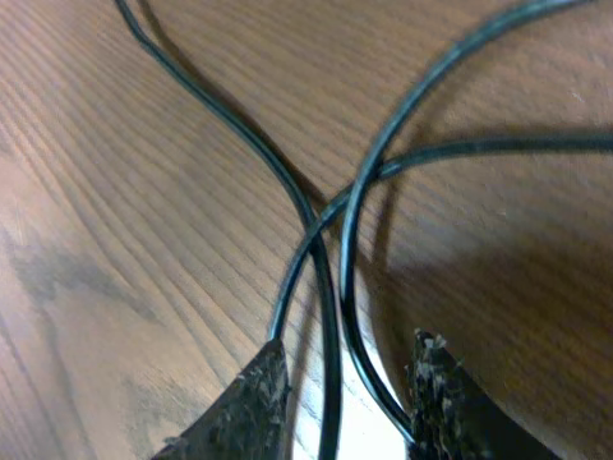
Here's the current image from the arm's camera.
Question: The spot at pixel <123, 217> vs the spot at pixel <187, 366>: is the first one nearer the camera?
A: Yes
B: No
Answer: B

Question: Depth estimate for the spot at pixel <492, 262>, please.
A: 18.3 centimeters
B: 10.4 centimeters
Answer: B

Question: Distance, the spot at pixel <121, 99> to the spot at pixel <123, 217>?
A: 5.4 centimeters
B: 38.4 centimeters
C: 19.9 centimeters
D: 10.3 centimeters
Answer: A

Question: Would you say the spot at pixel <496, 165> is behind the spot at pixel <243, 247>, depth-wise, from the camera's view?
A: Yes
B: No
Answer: B

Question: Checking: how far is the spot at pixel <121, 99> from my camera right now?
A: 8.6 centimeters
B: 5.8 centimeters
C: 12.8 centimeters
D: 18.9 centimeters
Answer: D

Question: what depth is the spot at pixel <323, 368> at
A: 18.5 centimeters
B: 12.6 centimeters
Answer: B

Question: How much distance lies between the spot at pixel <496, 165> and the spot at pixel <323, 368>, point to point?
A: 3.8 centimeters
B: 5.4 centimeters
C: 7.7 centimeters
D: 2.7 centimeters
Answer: C

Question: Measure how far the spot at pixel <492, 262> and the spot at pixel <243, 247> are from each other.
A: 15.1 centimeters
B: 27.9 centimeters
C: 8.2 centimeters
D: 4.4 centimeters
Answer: C

